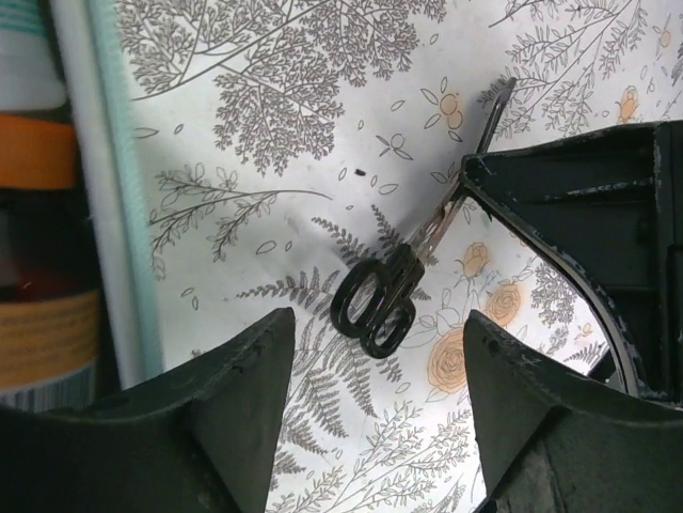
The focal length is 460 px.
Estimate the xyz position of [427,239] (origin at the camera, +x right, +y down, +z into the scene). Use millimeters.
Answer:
(42, -8, 218)

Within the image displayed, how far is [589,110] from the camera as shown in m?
0.249

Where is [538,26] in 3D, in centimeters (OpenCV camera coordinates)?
(9.7, -11.3, 21.7)

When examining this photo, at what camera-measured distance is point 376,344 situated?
0.206 metres

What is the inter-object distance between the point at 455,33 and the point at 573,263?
112mm

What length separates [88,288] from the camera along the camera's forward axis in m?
0.124

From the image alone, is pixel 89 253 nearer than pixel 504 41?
Yes

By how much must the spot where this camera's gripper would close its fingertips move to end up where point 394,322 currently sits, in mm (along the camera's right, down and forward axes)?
(13, 10, 61)

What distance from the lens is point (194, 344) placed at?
18.5 centimetres

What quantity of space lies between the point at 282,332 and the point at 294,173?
0.075 meters

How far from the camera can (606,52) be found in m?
0.243

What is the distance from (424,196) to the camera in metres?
0.213

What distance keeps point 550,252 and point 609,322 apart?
34 millimetres

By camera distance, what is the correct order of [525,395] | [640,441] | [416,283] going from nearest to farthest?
[640,441] < [525,395] < [416,283]

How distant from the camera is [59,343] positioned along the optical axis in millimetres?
118

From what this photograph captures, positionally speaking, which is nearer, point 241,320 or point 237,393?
point 237,393

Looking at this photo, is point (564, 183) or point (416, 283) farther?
point (416, 283)

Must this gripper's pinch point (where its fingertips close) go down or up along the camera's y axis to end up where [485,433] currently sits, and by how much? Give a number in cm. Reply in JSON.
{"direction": "down", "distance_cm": 2.5}

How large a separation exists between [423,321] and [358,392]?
0.159 feet

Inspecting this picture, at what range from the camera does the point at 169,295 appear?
6.91 inches

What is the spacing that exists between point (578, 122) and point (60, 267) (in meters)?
0.252

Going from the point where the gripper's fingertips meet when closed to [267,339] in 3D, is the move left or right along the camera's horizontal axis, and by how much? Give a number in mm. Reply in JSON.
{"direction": "left", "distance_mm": 29}

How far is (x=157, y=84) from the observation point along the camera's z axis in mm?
156

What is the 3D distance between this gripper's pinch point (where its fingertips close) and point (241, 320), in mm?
67

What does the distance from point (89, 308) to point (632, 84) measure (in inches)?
11.71

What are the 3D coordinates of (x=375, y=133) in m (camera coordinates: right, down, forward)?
(0.015, -0.052, 0.194)

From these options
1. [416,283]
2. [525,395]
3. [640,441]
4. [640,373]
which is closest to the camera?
[640,441]
